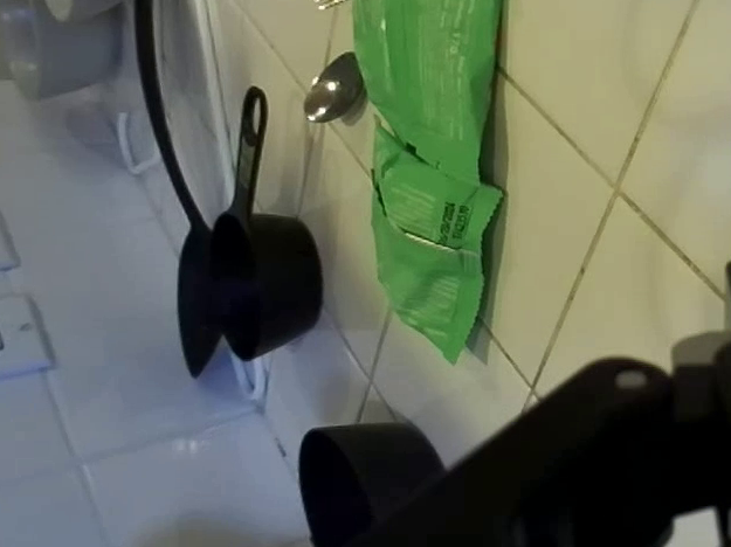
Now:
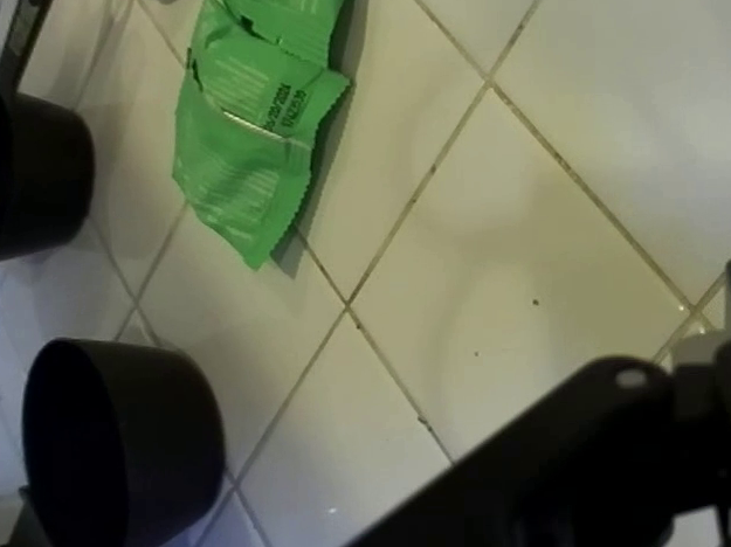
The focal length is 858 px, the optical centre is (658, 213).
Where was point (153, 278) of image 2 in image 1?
[379, 359]
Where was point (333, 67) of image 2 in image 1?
[487, 181]
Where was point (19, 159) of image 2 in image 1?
[262, 273]
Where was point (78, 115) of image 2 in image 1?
[301, 220]
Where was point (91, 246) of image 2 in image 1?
[330, 327]
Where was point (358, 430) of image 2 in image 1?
hidden
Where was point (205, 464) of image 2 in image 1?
hidden
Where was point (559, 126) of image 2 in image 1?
[684, 230]
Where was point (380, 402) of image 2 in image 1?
hidden
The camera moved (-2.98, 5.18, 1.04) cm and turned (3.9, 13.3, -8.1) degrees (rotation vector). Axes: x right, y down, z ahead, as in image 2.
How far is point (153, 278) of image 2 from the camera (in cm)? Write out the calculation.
In image 1: (379, 359)
Lens distortion: small
Corrected for the turn = (379, 359) rotated by (-3.9, -13.3, 8.1) degrees = (105, 379)
Disparity in y = 379 − 278 = 101 px
Pixels from centre = 379 − 213 = 166 px
Depth = (focal length × move down − pixels from centre × move ahead) ÷ disparity = (858 × 5.18 − 166 × 1.04) ÷ 101 = (4444.44 − 172.64) ÷ 101 = 4271.8 ÷ 101 = 42.3 cm
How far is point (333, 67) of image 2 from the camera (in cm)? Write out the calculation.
In image 1: (487, 181)
Lens distortion: small
Corrected for the turn = (487, 181) rotated by (-3.9, -13.3, 8.1) degrees = (269, 199)
Disparity in y = 199 − 67 = 132 px
Pixels from centre = 199 − 213 = -14 px
Depth = (focal length × move down − pixels from centre × move ahead) ÷ disparity = (858 × 5.18 − (-14) × 1.04) ÷ 132 = (4444.44 − (-14.56)) ÷ 132 = 4459 ÷ 132 = 33.8 cm
